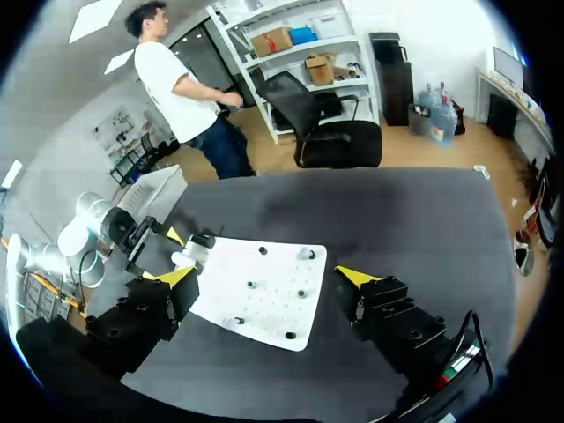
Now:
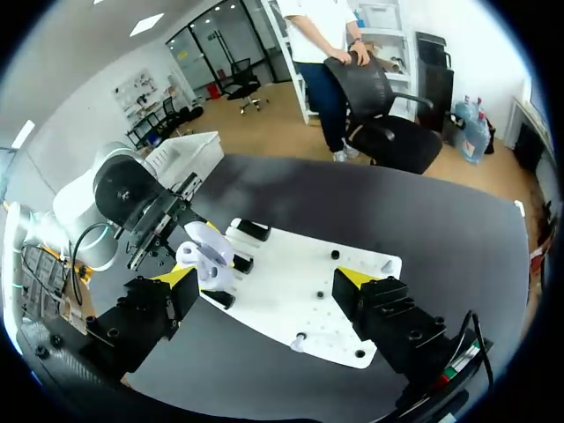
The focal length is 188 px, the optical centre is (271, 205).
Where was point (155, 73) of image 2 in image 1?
[131, 110]
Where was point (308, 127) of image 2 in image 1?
[278, 146]
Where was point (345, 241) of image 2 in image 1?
[275, 239]
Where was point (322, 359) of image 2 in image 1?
[260, 342]
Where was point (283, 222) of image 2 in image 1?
[229, 231]
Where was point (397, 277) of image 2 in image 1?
[322, 263]
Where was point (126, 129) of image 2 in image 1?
[109, 168]
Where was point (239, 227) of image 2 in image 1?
[193, 241]
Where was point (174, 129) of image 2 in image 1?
[154, 164]
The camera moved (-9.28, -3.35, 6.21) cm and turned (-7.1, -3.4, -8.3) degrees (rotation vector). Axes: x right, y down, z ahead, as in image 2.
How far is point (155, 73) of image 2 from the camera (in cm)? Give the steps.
In image 1: (131, 110)
Lens distortion: too large to triangulate
Depth: about 290.0 cm
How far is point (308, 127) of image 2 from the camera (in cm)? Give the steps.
In image 1: (278, 146)
Lens distortion: too large to triangulate
Depth: about 186.8 cm
